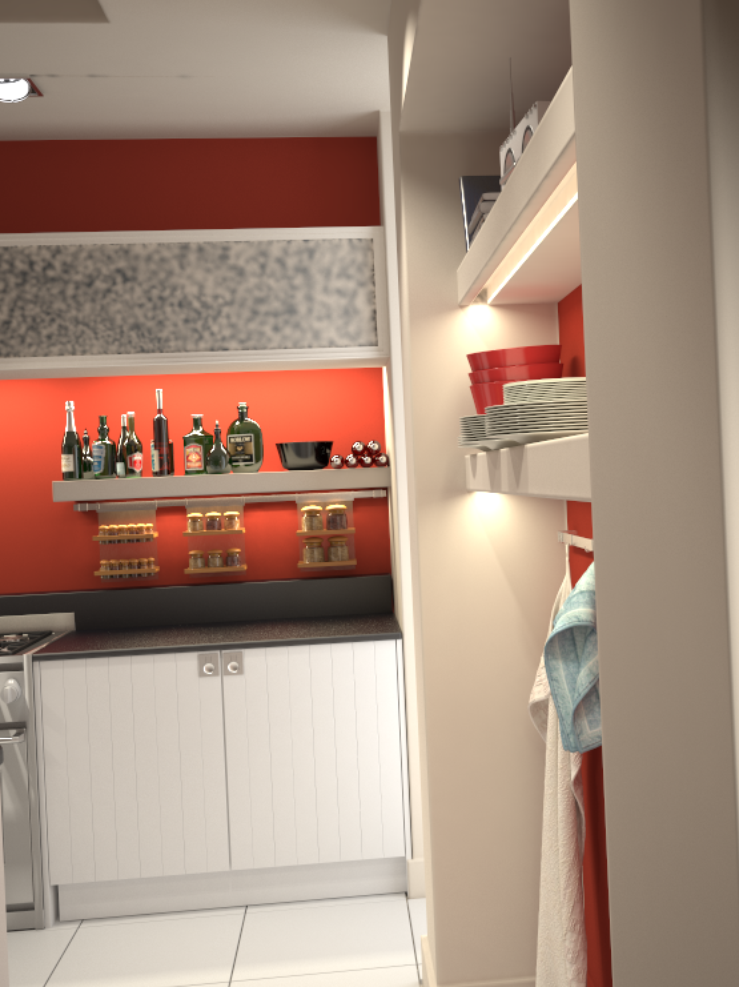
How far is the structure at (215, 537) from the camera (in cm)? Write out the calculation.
Endpoints: (215, 498), (215, 575)
Real span ≈ 33.8 cm
Apparent span = 575 − 498 = 77 px
Focal length ≈ 1180 px
Distance = focal length × real span ÷ apparent span = 1180 × 33.8 ÷ 77 = 518.0 cm
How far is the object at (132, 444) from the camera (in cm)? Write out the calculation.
Endpoints: (131, 411), (130, 476)
Real span ≈ 27.7 cm
Apparent span = √((131 − 130)² + (476 − 411)²) = 65 px
Distance = focal length × real span ÷ apparent span = 1180 × 27.7 ÷ 65 = 502.9 cm
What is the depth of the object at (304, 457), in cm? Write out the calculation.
Endpoints: (276, 448), (332, 447)
Real span ≈ 24.0 cm
Apparent span = √((332 − 276)² + (448 − 447)²) = 56 px
Distance = focal length × real span ÷ apparent span = 1180 × 24.0 ÷ 56 = 505.7 cm
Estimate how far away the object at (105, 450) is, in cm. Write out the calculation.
Endpoints: (103, 415), (103, 477)
Real span ≈ 26.0 cm
Apparent span = 477 − 415 = 62 px
Distance = focal length × real span ÷ apparent span = 1180 × 26.0 ÷ 62 = 494.8 cm
